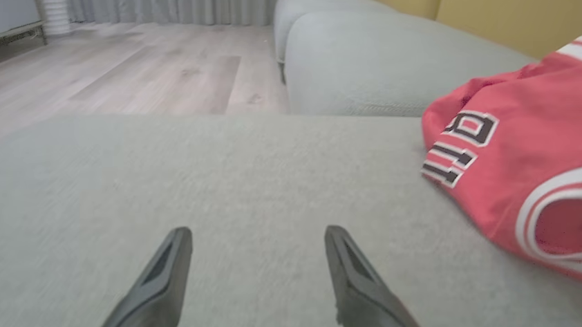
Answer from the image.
Prompt: Say how far the spot at pixel (415, 169) is from the spot at pixel (36, 289). Give it in inches.
Response: 10.7 in.

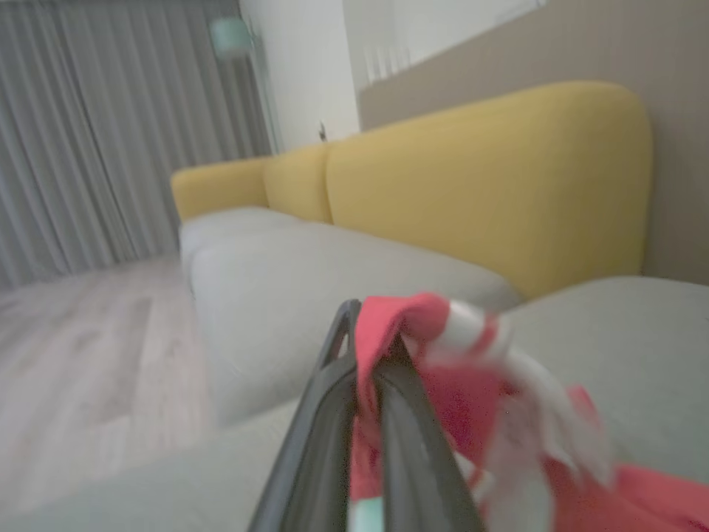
Prompt: Say how far the spot at pixel (256, 60) is from the spot at pixel (304, 210). Give it in inches.
Response: 81.6 in.

